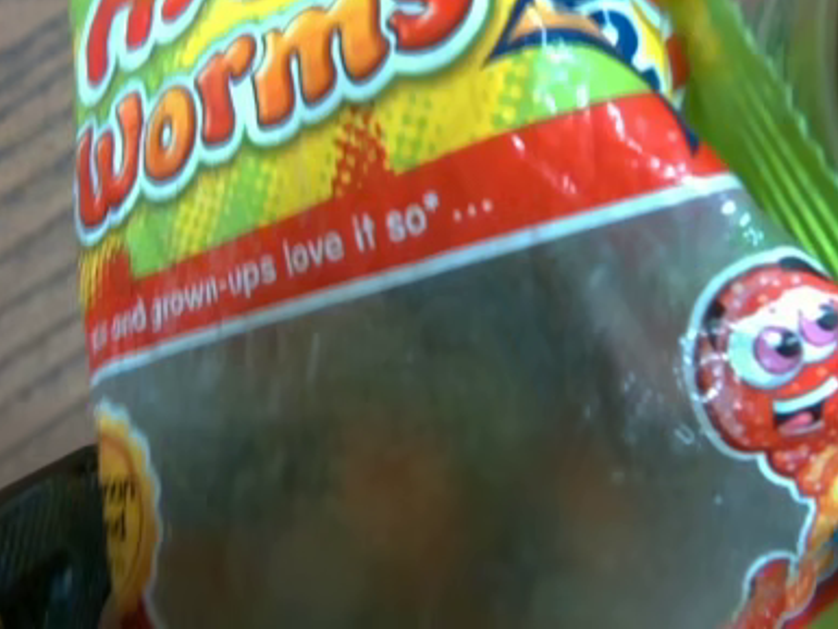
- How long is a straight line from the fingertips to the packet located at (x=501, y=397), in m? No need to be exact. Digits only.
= 0.04
